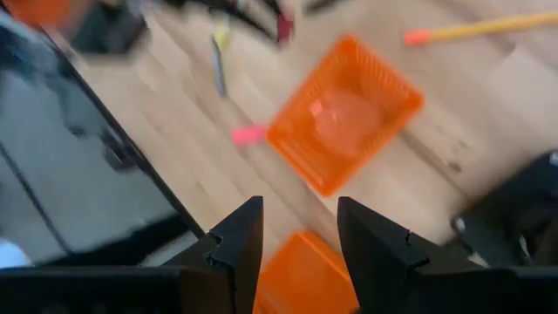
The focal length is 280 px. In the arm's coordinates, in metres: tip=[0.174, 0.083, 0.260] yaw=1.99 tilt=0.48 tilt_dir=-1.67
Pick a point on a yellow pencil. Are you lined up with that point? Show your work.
Yellow pencil: pixel (421, 36)
Spot straight below the gripper: (369, 153)
Error right in the picture: about 0.045 m
Error up in the picture: about 0.131 m
Picture right, in the arm's axes = (cos(yaw), sin(yaw)) = (cos(1.99), sin(1.99)) = (-0.407, 0.913)
Picture up, in the arm's axes = (-sin(yaw), cos(yaw)) = (-0.913, -0.407)
Move = error right * picture right + error up * picture up = 0.045 * (-0.407, 0.913) + 0.131 * (-0.913, -0.407) = (-0.138, -0.012) m
Target = tip + move = (0.174, 0.083) + (-0.138, -0.012) = (0.036, 0.071) m
Distance to move = sqrt((-0.138)^2 + (-0.012)^2) = 0.139 m
Lined up (within 0.02 m)? 0.139 >= 0.02, so no
